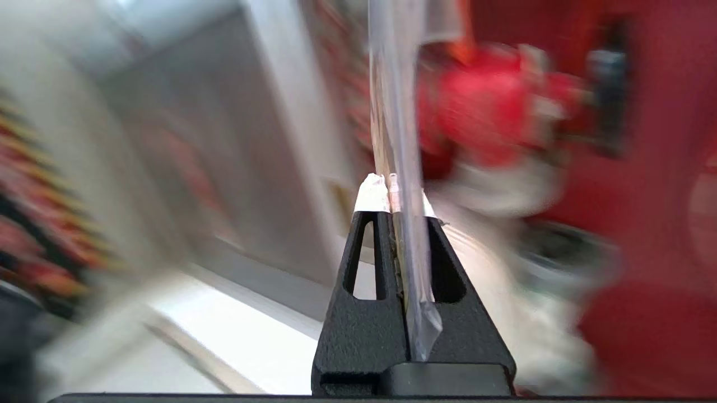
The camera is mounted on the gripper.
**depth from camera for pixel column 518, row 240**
Approximately 450 millimetres

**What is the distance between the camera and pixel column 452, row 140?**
Approximately 366 millimetres

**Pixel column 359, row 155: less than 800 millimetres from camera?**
Yes

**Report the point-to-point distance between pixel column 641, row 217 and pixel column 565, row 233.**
Approximately 80 millimetres

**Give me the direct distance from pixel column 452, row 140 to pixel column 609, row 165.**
Approximately 187 millimetres

